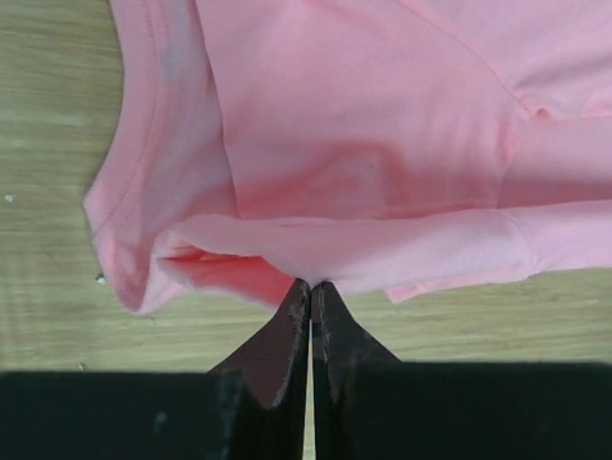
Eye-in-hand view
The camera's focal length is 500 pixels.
Estimate the real-world distance between point (243, 283) and point (305, 162). No need to be exact. Write numbers in words.
Answer:
eight centimetres
Estimate the real-world distance between point (433, 135) and point (140, 337). No need to be exact. Write numbers in words.
Answer:
twenty centimetres
Estimate the real-world distance between point (560, 367) and point (104, 353). No need to be exact. Write numbers in words.
Answer:
twenty-nine centimetres
depth of point (305, 162)
No need to be exact. Write numbers in words.
Answer:
twenty-seven centimetres
I need to know if point (140, 337) is closer than 12 centimetres to the camera. True or false?
Answer:
false
Tell me how far into the scene point (243, 283) sits, measured from the camera. No need to be exact. Write numbers in words.
Answer:
twenty-three centimetres
Depth comparison between point (23, 328) and point (560, 367): which is farther?
Answer:
point (23, 328)
